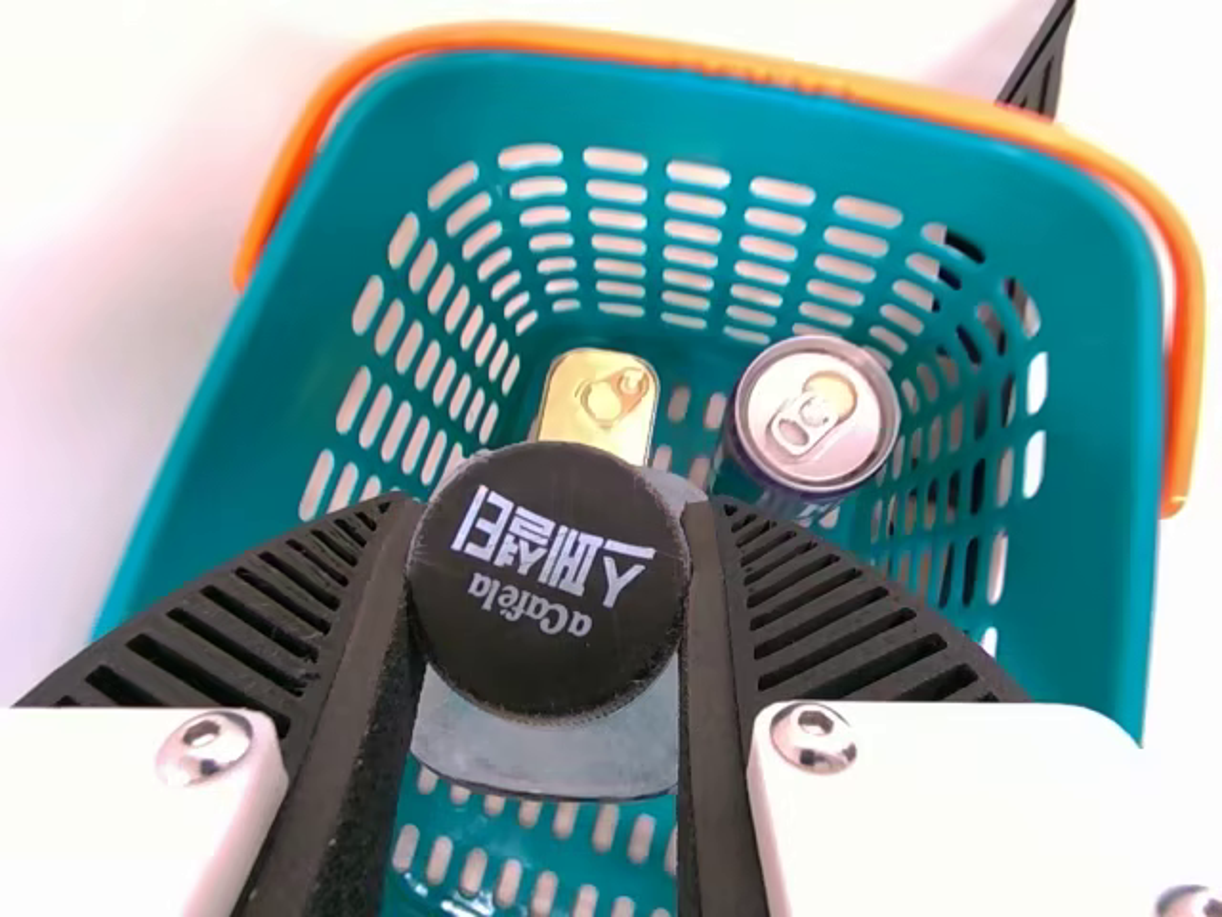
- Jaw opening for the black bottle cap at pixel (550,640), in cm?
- Best guess: 3.8 centimetres.
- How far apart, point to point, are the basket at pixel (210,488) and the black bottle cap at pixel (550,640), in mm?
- Close to 155 millimetres.
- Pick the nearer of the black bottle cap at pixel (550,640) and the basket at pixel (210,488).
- The black bottle cap is nearer the lens.
